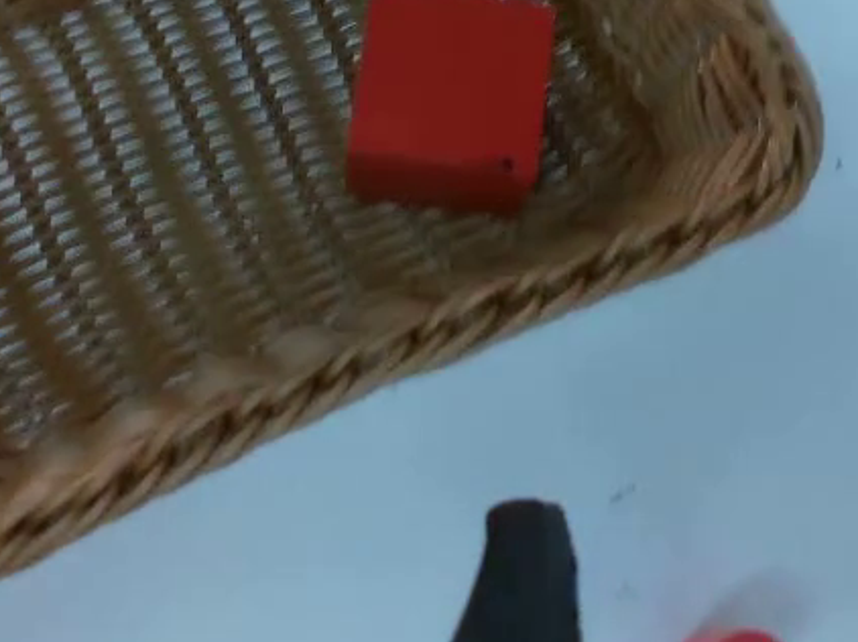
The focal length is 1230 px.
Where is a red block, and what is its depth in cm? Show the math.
Position in the image: (448, 108)
Edge pixels: (356, 89), (544, 110)
Size in the image = √((544 − 356)² + (110 − 89)²) = 189 px
True size ≈ 5.3 cm
Depth = focal length × true size / size in the image = 1230 × 5.3 / 189 = 34.5 cm
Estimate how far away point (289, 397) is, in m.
0.306
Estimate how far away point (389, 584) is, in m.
0.474
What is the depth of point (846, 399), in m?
0.503
